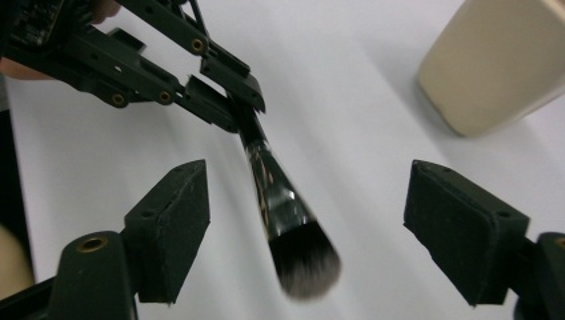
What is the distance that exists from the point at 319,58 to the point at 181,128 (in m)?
0.136

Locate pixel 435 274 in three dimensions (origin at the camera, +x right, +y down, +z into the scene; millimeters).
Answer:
(103, 77, 193)

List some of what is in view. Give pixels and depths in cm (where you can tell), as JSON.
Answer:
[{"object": "cup", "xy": [492, 60], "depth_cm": 18.1}, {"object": "brush", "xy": [283, 214]}]

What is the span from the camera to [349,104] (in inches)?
9.61

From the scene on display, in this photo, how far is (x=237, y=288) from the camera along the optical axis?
181 millimetres

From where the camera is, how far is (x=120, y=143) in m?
0.216

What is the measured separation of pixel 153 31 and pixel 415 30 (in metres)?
0.250

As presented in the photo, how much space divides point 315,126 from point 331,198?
2.38 inches

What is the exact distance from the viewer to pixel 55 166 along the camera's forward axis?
20.5 centimetres

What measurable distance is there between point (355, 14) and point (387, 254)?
230mm

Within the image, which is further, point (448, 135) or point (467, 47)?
point (448, 135)

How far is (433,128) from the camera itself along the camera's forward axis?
0.787ft

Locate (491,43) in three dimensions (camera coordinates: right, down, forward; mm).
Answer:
(130, -72, 179)

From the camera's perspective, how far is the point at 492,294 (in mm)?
69

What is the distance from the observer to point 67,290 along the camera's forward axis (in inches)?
2.03

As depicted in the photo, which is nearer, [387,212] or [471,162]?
[387,212]

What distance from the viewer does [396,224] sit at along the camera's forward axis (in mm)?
205

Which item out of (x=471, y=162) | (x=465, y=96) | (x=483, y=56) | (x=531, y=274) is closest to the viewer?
(x=531, y=274)
